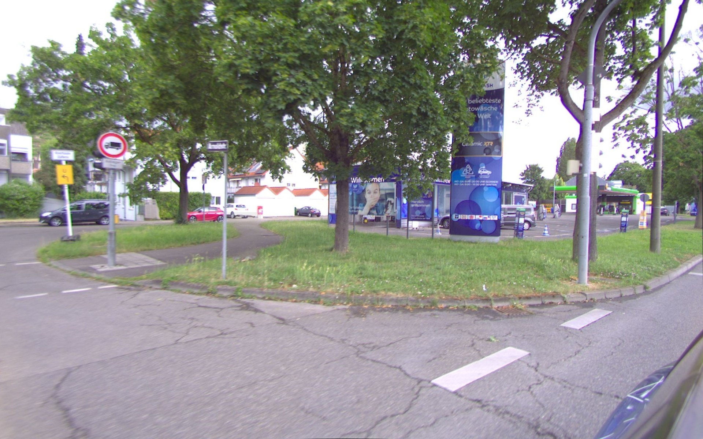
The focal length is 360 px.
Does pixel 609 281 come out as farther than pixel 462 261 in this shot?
No

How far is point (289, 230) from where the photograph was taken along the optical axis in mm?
17133

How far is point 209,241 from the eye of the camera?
13273mm

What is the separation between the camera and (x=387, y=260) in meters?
9.08

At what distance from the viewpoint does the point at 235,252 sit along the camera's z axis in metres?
9.37

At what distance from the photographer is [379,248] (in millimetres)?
11201

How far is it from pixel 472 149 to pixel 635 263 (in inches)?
293

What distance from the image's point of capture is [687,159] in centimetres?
3025

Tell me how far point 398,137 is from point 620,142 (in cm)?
3080

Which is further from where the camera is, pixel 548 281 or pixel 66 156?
pixel 66 156

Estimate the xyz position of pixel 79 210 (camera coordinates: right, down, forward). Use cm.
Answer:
(-1889, -35, 2572)

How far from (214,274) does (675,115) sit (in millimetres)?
38220

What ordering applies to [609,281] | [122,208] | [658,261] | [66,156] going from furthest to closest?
[122,208]
[66,156]
[658,261]
[609,281]

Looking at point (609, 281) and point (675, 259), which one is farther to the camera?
point (675, 259)

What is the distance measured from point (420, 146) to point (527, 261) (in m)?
3.85

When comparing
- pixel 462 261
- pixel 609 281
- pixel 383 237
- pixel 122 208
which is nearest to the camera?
pixel 609 281

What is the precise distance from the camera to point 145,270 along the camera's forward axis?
27.2 ft

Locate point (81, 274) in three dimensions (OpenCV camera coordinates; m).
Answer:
(-5.68, 1.21, 7.79)

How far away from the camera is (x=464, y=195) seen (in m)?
15.4

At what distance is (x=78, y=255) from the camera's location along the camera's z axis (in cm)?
998

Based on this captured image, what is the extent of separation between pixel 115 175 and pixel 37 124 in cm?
3184

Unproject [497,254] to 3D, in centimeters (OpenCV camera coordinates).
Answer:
(440, 109, 1062)

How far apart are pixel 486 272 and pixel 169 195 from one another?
3211 centimetres
